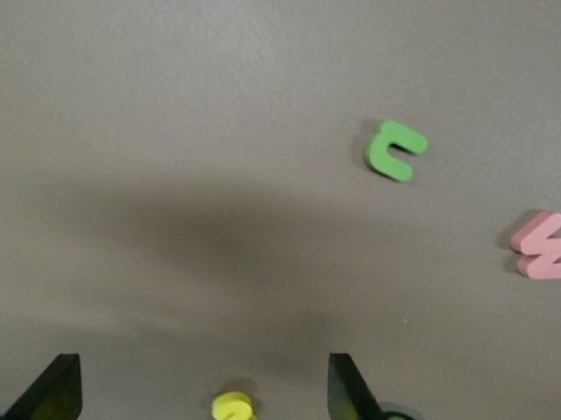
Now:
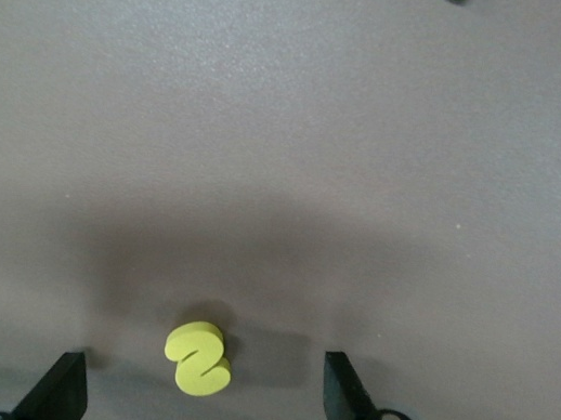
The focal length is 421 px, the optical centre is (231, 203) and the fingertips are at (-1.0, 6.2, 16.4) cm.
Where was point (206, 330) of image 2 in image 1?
[238, 399]
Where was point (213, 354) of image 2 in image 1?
[245, 414]
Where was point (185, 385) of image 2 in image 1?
out of view
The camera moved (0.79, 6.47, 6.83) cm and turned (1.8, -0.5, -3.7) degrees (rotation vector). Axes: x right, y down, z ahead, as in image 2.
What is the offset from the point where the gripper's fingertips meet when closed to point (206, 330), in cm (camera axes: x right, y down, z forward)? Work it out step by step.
Same point in image 1: (238, 399)
Lens distortion: small
With the camera's turn undone = (238, 399) rotated by (-1.8, 0.5, 3.7) degrees = (229, 416)
Shift in y = 416 − 330 = 86 px
Pixels from centre = 416 − 203 = 213 px
Depth = (focal length × move down − pixels from centre × move ahead) / shift = (421 × 6.47 − 213 × 6.83) / 86 = (2723.87 − 1454.79) / 86 = 1269.08 / 86 = 14.8 cm
Right of the camera = (x − centre x) × depth / focal length = (206 − 231) × 14.8 / 421 = -0.9 cm
Down from the camera = (y − centre y) × depth / focal length = (330 − 203) × 14.8 / 421 = 4.5 cm
Offset = (right, down, depth) − fingertips = (-0.9, 4.5, 14.8) − (-1.0, 6.2, 16.4) = (0.1, -1.7, -1.6) cm
Between the fingers? no
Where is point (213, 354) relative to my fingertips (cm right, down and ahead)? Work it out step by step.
Same point in image 1: (245, 414)
Lens distortion: small
With the camera's turn undone = (245, 414) rotated by (-1.8, 0.5, 3.7) degrees = (235, 431)
Shift in y = 431 − 354 = 77 px
Pixels from centre = 431 − 203 = 228 px
Depth = (focal length × move down − pixels from centre × move ahead) / shift = (421 × 6.47 − 228 × 6.83) / 77 = (2723.87 − 1557.24) / 77 = 1166.63 / 77 = 15.2 cm
Right of the camera = (x − centre x) × depth / focal length = (213 − 231) × 15.2 / 421 = -0.6 cm
Down from the camera = (y − centre y) × depth / focal length = (354 − 203) × 15.2 / 421 = 5.5 cm
Offset = (right, down, depth) − fingertips = (-0.6, 5.5, 15.2) − (-1.0, 6.2, 16.4) = (0.4, -0.7, -1.2) cm
Between the fingers? yes
